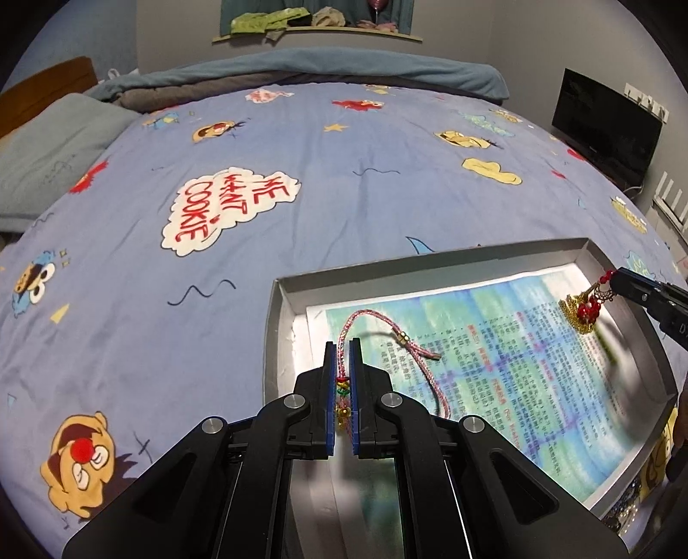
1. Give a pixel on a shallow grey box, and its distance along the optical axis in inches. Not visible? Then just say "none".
(275, 327), 5.4 in
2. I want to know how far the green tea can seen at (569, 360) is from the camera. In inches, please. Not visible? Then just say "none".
none
